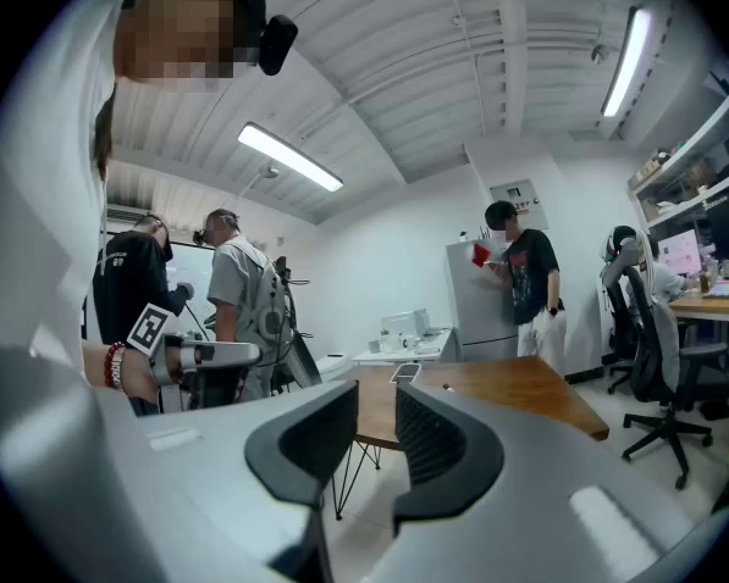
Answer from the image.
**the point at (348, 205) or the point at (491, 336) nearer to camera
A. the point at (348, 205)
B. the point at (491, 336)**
B

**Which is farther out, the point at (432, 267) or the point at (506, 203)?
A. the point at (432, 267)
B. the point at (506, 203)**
A

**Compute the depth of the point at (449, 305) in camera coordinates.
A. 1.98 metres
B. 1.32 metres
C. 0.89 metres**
A

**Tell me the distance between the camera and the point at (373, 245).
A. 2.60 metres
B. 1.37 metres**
A

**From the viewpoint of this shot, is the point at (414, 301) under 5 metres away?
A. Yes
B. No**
A

